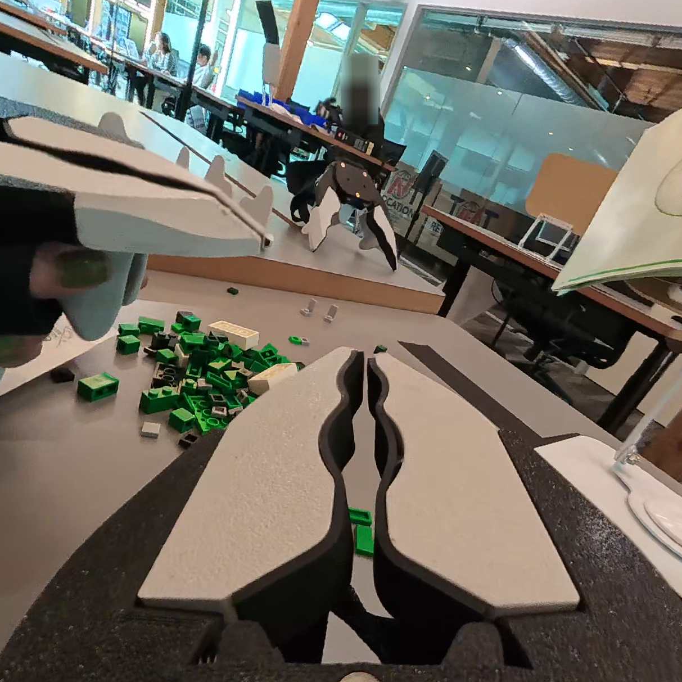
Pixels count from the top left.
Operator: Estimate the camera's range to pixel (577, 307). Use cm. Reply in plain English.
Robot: The depth is 160.1cm.
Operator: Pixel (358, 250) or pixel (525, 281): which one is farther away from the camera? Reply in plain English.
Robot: It would be pixel (525, 281).
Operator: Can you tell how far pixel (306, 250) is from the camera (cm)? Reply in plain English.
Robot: Approximately 58.7cm.
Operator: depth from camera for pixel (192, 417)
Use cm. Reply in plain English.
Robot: Close to 23.8cm.
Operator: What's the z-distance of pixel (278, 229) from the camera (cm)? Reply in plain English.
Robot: Close to 62.5cm.
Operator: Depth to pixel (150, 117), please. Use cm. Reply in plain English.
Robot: Pixel (150, 117) sits about 128.3cm away.
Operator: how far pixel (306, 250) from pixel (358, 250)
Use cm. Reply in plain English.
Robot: Around 16.1cm, point to point.
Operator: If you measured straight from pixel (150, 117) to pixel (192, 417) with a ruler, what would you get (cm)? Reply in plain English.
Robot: Roughly 128.2cm in a straight line.
